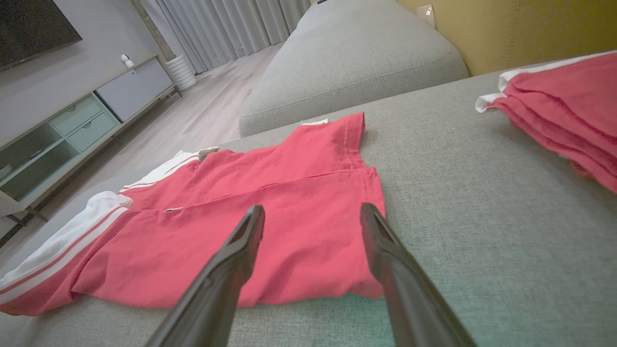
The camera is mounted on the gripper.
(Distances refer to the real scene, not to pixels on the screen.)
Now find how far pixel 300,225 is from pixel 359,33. roughly 71 centimeters
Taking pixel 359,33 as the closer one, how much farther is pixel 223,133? roughly 83 centimeters
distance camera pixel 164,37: roughly 307 centimeters
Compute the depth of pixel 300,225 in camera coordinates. roughly 18 centimeters
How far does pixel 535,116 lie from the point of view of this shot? roughly 16 centimeters
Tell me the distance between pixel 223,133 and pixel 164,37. roughly 268 centimeters
